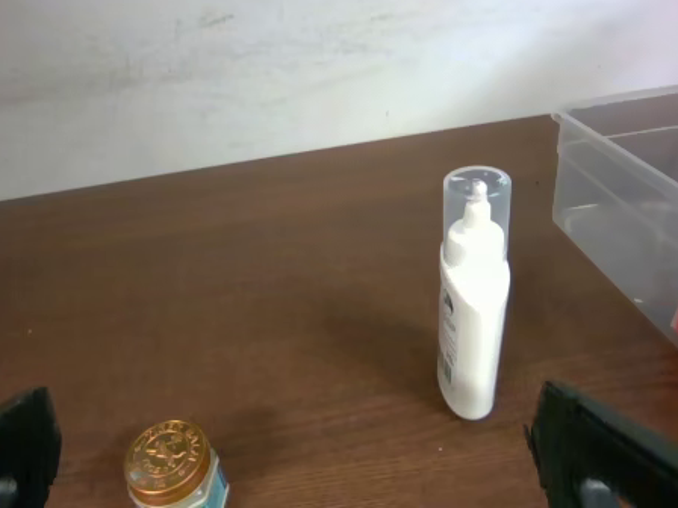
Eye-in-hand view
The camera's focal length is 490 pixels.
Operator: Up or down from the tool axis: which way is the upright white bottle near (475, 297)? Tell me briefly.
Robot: Shift down.
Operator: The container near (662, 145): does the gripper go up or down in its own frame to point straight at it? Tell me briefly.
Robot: You'd move down.
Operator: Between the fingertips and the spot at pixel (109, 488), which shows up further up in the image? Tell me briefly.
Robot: The fingertips are further up in the image.
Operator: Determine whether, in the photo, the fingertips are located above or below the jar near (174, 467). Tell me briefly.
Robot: In the photo, the fingertips are above the jar near (174, 467).
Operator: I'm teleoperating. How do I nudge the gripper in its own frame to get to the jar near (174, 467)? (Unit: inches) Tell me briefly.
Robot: Move 2.2 inches left, 4.6 inches down and 3.1 inches forward.
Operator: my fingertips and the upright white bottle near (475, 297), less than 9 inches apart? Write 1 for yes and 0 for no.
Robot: 1
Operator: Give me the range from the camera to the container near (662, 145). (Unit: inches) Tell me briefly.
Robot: About 15.8 inches from the camera.
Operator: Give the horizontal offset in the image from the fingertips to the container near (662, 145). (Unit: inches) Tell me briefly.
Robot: Looks like 11.8 inches right.
